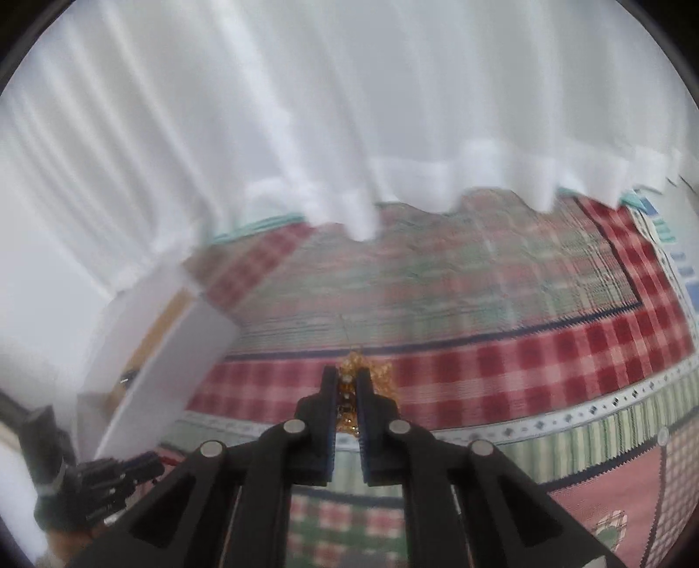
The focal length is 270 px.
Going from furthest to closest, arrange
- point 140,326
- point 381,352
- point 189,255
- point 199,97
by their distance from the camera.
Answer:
1. point 189,255
2. point 140,326
3. point 199,97
4. point 381,352

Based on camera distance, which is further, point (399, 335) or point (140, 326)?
point (140, 326)

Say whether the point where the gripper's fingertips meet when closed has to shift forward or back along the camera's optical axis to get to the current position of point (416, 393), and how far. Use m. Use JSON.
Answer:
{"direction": "forward", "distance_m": 0.112}

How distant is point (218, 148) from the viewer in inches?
16.13

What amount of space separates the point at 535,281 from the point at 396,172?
0.804 ft

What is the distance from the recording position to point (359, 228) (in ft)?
1.24

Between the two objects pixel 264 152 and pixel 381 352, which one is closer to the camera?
pixel 381 352

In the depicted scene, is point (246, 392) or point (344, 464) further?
point (246, 392)

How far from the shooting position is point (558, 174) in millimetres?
239

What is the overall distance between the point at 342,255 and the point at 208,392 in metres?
0.29

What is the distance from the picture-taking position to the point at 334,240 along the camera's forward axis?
42.3 centimetres

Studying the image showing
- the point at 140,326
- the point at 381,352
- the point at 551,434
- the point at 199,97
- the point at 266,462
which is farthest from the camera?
the point at 140,326

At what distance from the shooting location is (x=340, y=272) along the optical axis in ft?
1.24

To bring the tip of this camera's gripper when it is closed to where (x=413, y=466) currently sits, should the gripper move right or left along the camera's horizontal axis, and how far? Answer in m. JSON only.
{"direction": "right", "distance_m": 0.017}

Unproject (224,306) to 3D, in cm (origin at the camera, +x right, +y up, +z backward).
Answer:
(-21.2, -1.0, -44.2)

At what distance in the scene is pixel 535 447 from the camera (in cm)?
16.2

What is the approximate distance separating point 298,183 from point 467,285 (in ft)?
0.99

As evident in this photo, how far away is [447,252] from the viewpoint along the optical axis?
0.32 metres

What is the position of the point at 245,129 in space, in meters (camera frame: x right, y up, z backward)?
(-0.179, 0.307, -0.386)

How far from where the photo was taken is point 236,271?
1.611 ft

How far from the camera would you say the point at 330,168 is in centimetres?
32.5

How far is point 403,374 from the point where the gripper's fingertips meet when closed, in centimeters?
14.6

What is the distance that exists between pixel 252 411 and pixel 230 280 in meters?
0.28

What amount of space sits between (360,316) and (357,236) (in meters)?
0.14

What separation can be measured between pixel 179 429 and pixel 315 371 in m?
0.26

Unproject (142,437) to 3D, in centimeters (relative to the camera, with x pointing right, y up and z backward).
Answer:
(-32.3, -21.7, -29.3)

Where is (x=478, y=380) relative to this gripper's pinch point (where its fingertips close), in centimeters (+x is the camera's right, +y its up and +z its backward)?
(12.5, -3.9, -9.4)
